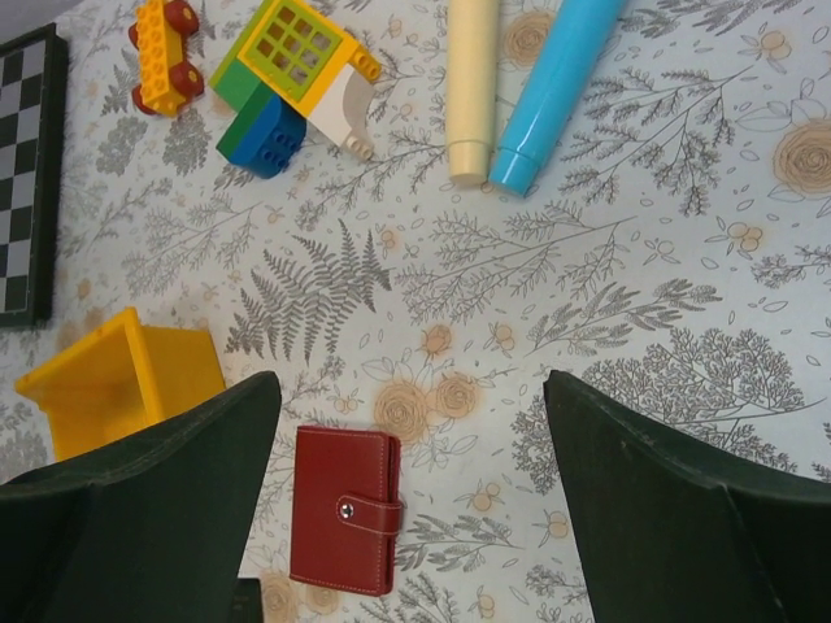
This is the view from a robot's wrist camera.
1. To drag the yellow bin at (151, 388) away from the centre of the photo, which way should it be pulled, left or right?
left
2. Scanning sideways across the image, starting from which edge, right or left, would the yellow bin at (151, 388) turn up later?
right
